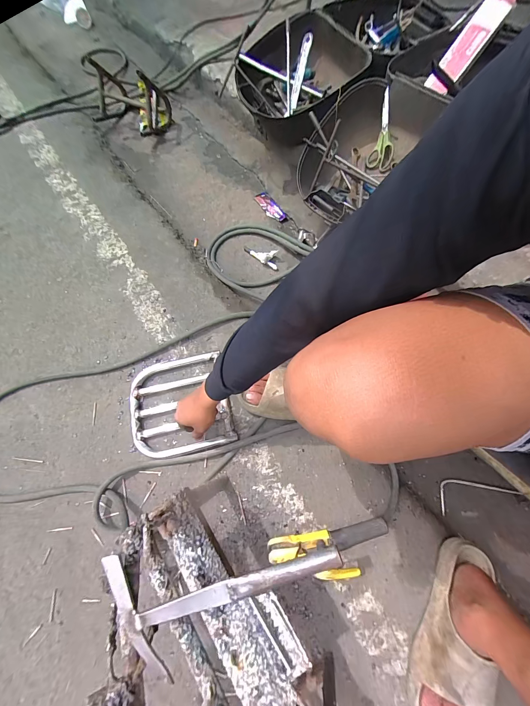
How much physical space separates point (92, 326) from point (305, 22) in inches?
43.86

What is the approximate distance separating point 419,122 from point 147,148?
1.047 meters

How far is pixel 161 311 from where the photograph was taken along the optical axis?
820mm

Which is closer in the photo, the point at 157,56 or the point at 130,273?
the point at 130,273

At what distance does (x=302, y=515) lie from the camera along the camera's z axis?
2.014ft

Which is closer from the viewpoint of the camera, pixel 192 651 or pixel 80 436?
pixel 192 651

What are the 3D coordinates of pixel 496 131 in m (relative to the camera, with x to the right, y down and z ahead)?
(0.125, -0.120, 0.150)

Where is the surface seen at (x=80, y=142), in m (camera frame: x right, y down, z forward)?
(-0.737, -0.845, 1.109)

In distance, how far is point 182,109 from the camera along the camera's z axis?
1249mm

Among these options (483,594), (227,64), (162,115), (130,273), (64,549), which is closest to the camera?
(483,594)

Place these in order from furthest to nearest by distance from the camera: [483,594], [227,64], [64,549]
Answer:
[227,64] → [64,549] → [483,594]

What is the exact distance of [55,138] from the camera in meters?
1.108

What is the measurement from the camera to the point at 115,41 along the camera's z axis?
1508 millimetres

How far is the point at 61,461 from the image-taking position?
671 mm

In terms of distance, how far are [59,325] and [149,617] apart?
30.39 inches

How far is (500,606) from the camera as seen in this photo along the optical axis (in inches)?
17.89

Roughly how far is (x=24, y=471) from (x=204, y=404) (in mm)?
530

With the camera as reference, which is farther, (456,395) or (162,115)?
(162,115)

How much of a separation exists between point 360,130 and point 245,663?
47.81 inches

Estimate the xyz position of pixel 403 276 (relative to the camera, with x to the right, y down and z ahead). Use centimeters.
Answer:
(12.2, -6.7, 24.4)

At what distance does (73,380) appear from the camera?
0.743 metres

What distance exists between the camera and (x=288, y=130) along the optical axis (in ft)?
2.880

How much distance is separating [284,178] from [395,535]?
45.33 inches
